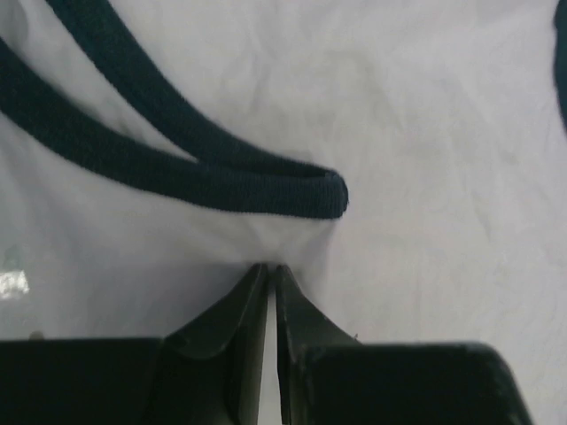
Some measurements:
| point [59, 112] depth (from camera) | 10.6 centimetres |
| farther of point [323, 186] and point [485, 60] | point [485, 60] |
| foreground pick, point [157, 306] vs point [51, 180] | point [51, 180] |
